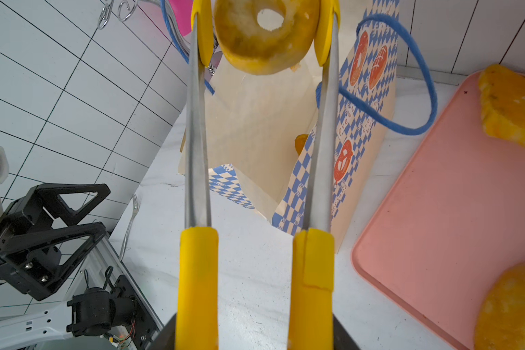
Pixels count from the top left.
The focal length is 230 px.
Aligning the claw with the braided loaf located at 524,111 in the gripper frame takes 14.1 in to the right and 1.6 in up.
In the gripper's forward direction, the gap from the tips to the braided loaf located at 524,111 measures 10.2 in.
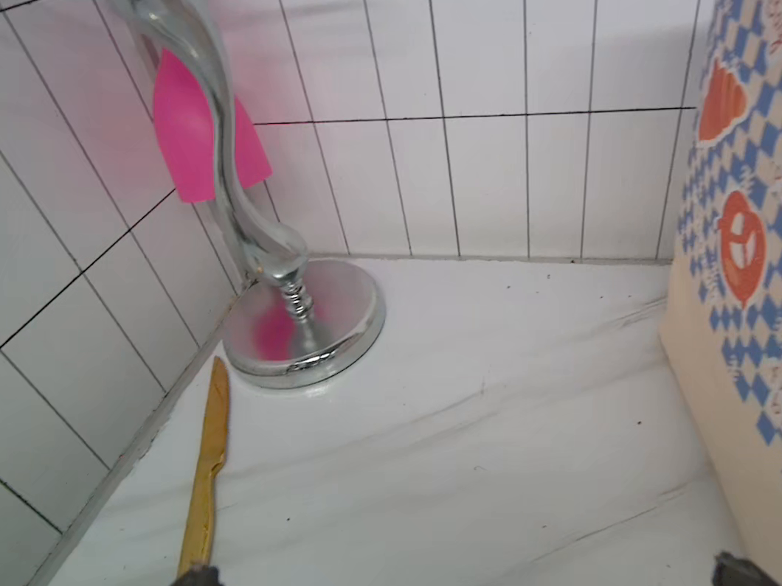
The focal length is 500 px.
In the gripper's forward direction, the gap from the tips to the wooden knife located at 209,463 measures 8.5 in.
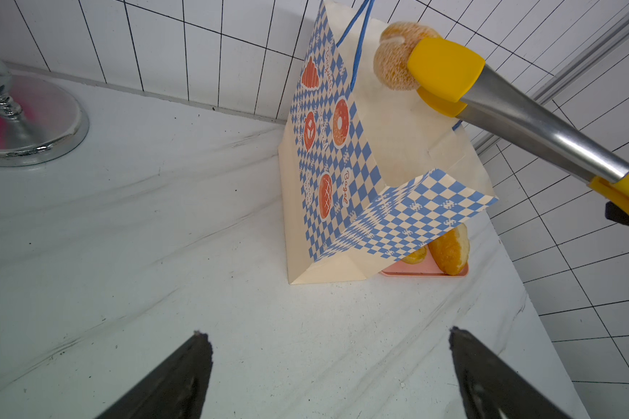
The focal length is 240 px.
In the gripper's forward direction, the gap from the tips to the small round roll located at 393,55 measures 7.6 in.
